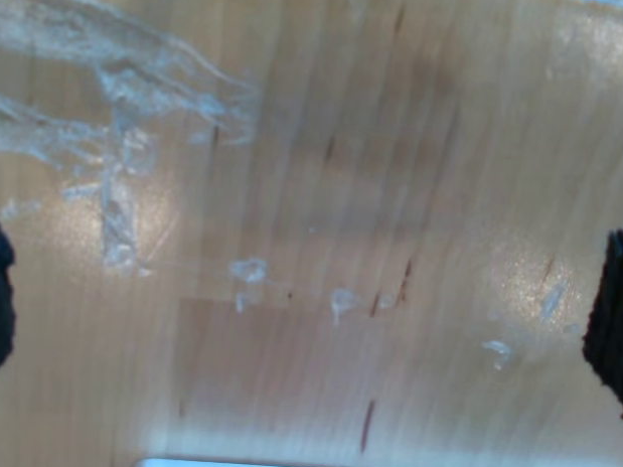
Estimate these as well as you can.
**From where the camera sits, does the point at (241,209) lie nearer than the point at (145,397)? Return JSON.**
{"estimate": true}

**Checking: how far is the point at (176,83) from my camera right now? [m] Return JSON.**
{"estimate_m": 0.098}

**Depth estimate for the point at (115,229), please. [m] Return JSON.**
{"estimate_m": 0.111}

**Say the depth of the point at (298,283). [m] Return JSON.**
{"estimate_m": 0.117}

**What's the z-distance of the point at (133,101) from the camera? [m] Return JSON.**
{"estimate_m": 0.100}

**Tell me how far it is between the point at (12,239) and the point at (133,101). [m] Return JSON.**
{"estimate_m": 0.035}

**How far does the point at (12,239) lie from the point of view of this shot? [m] Return JSON.**
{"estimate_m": 0.111}

